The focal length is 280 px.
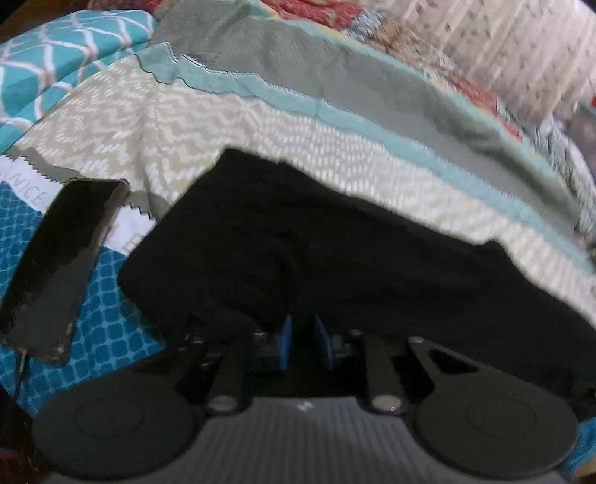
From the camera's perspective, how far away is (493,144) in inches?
20.84

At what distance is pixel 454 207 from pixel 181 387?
16.08 inches

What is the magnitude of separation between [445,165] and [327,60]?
1.095 feet

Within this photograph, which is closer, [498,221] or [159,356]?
[159,356]

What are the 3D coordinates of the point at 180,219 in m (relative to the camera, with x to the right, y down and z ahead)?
(-0.079, -0.022, 0.162)

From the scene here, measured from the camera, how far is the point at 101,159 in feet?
0.712

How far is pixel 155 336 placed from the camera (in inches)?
5.90

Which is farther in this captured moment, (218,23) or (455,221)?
(218,23)

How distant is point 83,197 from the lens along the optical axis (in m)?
0.184

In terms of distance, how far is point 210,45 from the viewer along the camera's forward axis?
424 mm

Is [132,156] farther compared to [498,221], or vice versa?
[498,221]

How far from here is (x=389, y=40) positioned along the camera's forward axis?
70.4 centimetres

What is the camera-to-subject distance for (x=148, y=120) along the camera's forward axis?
0.269 metres

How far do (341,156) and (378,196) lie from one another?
0.074m

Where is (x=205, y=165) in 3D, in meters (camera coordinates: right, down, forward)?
(-0.095, -0.085, 0.244)

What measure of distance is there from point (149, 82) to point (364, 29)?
737 mm

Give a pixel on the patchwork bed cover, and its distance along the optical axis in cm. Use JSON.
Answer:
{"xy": [231, 123], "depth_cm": 31.2}

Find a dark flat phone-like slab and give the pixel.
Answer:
(60, 268)

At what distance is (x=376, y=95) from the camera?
1.674 ft
